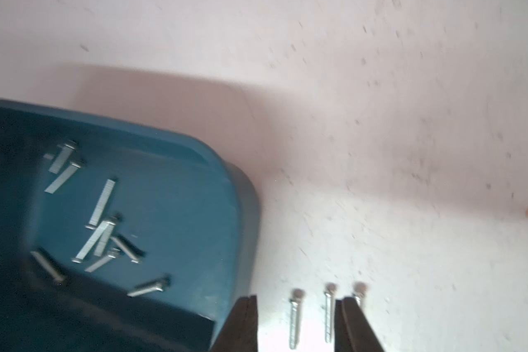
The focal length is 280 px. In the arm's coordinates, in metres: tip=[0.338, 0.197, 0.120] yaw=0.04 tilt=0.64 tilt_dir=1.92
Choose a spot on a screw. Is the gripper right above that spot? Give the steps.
Screw: pixel (75, 165)
Where the gripper would land: (337, 254)
Gap right in the picture ≈ -0.238 m
Gap up in the picture ≈ 0.063 m
Picture right, in the arm's axes = (cos(yaw), sin(yaw)) = (cos(0.04), sin(0.04)) = (0.999, 0.040)
Picture up, in the arm's axes = (-sin(yaw), cos(yaw)) = (-0.040, 0.999)
Move = gap right * picture right + gap up * picture up = -0.238 * (0.999, 0.040) + 0.063 * (-0.040, 0.999) = (-0.240, 0.053) m
Target = tip + move = (0.338, 0.197) + (-0.240, 0.053) = (0.098, 0.250) m
Length of the move = sqrt((-0.240)^2 + 0.053^2) = 0.246 m
Lined up (within 0.02 m)? 0.246 >= 0.02, so no
